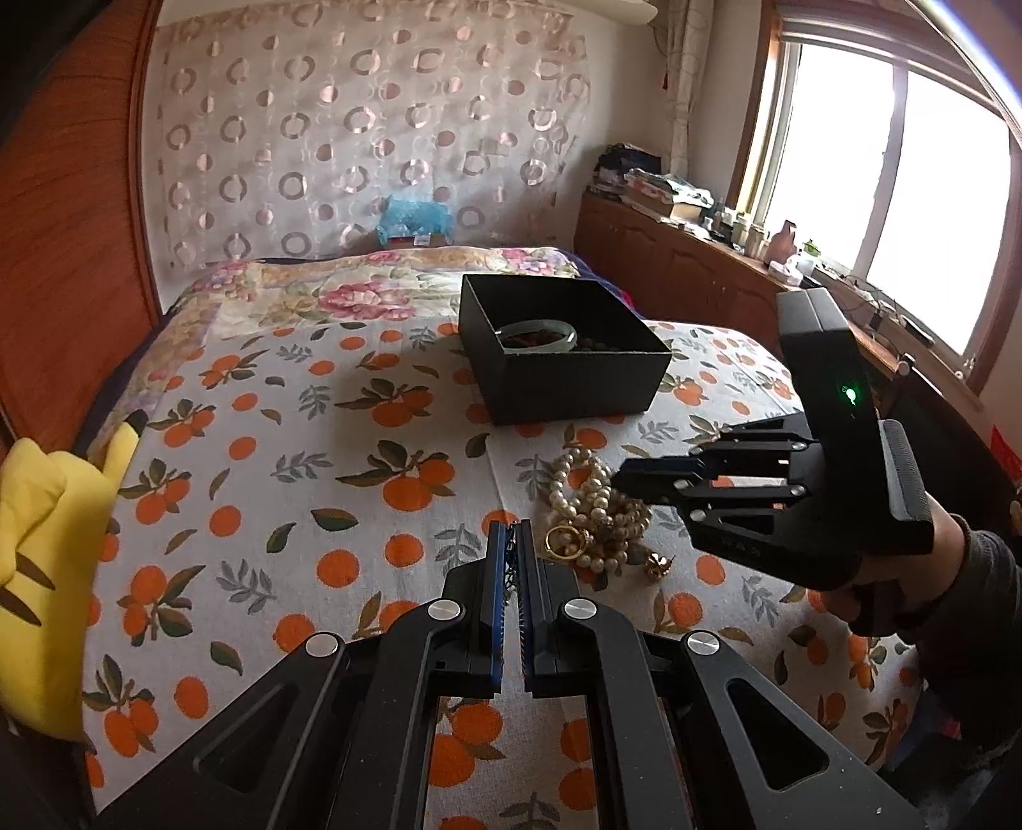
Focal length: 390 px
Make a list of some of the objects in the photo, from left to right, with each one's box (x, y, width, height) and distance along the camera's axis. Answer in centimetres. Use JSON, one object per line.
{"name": "floral blanket", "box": [82, 297, 837, 533], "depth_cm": 20.4}
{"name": "floral blanket", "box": [88, 246, 491, 216], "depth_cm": 92.7}
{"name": "blue plastic bag", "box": [377, 198, 76, 47], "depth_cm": 173.8}
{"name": "black box", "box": [459, 274, 212, 151], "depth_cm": 24.1}
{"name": "pearl necklace", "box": [546, 449, 106, 125], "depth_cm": 19.6}
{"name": "pink bottle", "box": [763, 220, 34, 46], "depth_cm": 119.1}

